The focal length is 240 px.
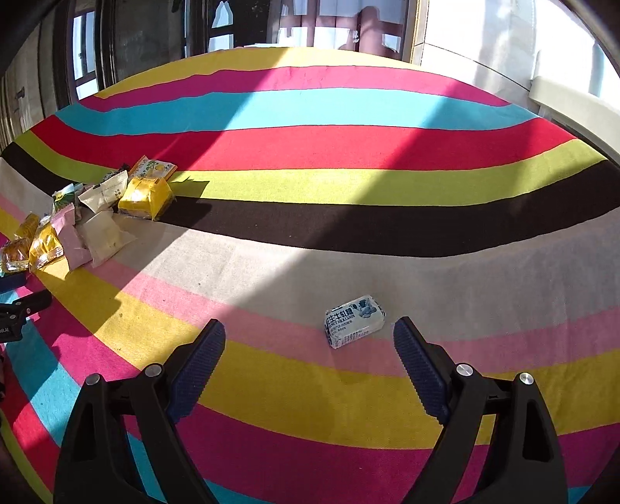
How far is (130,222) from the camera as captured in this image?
0.668 feet

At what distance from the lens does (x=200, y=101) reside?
26.9 centimetres

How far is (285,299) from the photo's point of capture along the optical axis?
0.15 metres

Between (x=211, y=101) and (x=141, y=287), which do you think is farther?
(x=211, y=101)

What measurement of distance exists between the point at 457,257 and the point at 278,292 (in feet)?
0.43

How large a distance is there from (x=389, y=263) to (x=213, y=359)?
0.413 feet

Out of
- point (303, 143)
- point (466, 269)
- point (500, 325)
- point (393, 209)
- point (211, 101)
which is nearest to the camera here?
point (500, 325)

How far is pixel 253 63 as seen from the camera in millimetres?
255

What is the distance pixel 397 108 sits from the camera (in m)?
0.22

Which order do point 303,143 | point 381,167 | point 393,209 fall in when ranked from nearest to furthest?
point 393,209
point 381,167
point 303,143

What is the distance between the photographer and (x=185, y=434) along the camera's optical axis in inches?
3.54

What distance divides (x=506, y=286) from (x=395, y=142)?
164mm

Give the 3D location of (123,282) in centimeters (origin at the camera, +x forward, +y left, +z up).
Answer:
(15.3, 15.5, -2.4)

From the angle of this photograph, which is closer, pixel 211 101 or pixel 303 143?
pixel 303 143

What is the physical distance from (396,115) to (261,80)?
0.18 meters

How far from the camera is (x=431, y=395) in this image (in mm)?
66

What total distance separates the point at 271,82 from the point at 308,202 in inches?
7.76

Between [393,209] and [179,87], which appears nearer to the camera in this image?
[393,209]

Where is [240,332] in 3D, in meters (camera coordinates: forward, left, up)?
(0.138, 0.043, -0.050)

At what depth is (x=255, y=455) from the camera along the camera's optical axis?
8.8cm

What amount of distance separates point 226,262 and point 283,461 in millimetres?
142

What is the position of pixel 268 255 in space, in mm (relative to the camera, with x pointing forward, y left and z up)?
(178, 31, -3)

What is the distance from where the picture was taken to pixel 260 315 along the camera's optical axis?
0.15 meters
